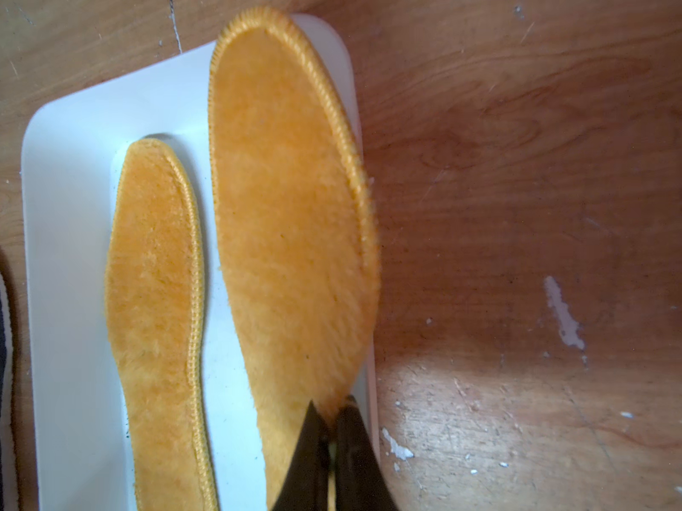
camera to the spot at x=200, y=495 distance pls
Reply in plain English. Roughly 16.2cm from the viewpoint.
Find the depth of the spot at x=496, y=445. Reply in plain English. I'd estimate 12.5cm.
What depth does the camera see the spot at x=313, y=417 at? Reply in plain English. Its depth is about 8.3cm.
closer to camera: the spot at x=146, y=158 or the spot at x=407, y=378? Reply in plain English. The spot at x=407, y=378 is nearer the lens.
Estimate the camera's range to the spot at x=105, y=454. Reply in plain English. Depth: 18.0cm.
Judging from the image, how far is the spot at x=540, y=123 from the spot at x=313, y=417? Reply in plain English. Somewhere around 13.2cm.
So how far away from us is the spot at x=540, y=123 in this picture? Reply in plain English. Maybe 11.6cm.
